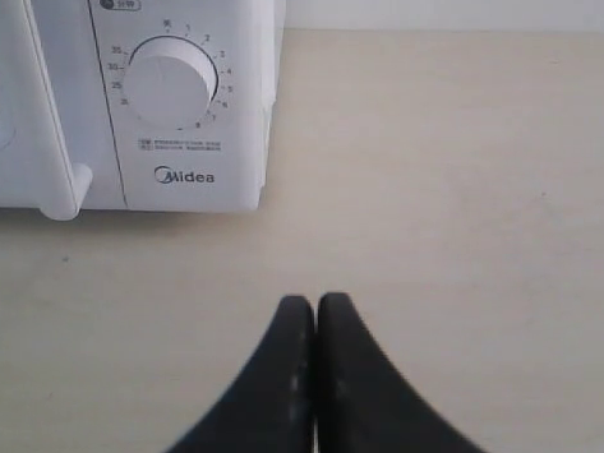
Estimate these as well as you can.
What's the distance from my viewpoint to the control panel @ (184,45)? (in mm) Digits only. 311
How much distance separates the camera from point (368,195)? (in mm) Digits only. 437
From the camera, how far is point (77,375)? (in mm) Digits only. 319
